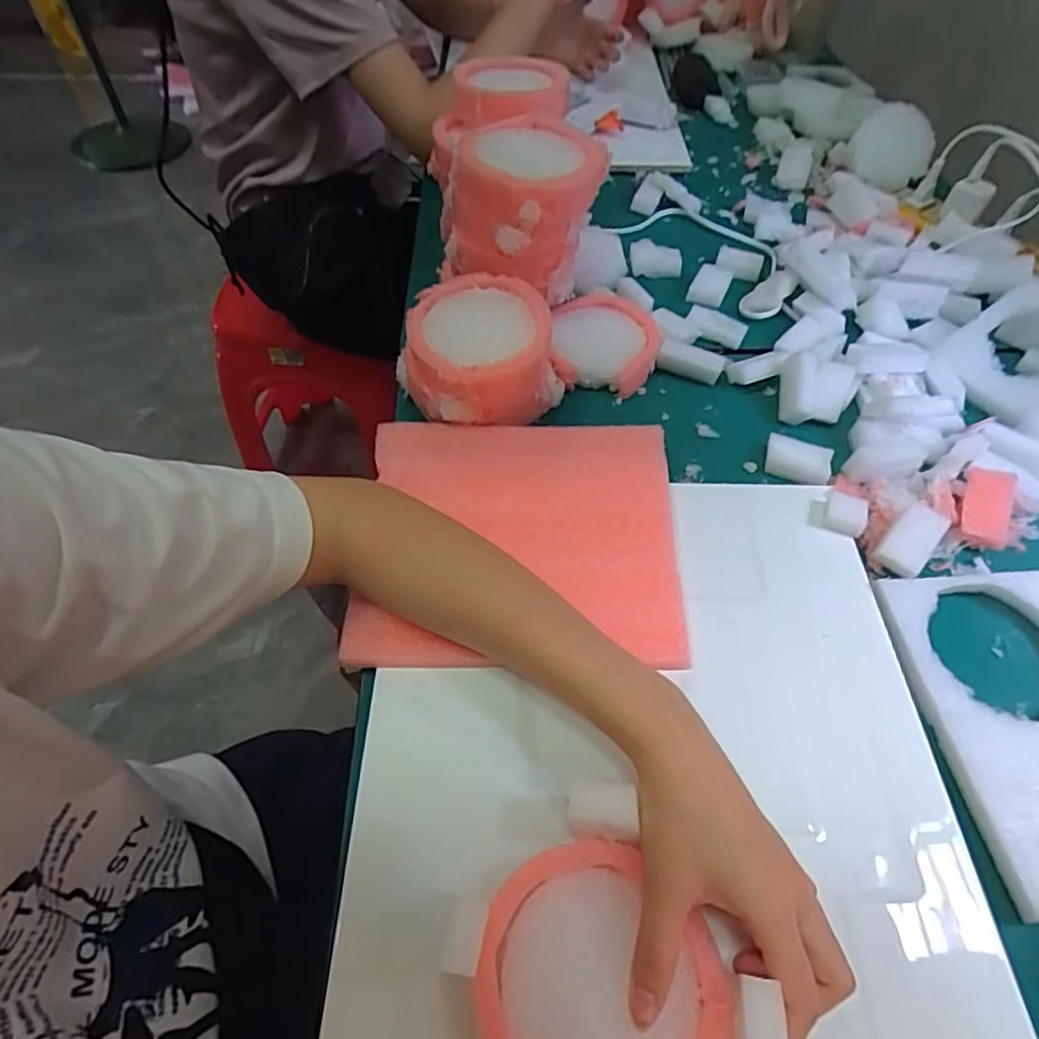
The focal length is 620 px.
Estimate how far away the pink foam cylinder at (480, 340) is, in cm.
44.2
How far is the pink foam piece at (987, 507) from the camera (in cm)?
40.8
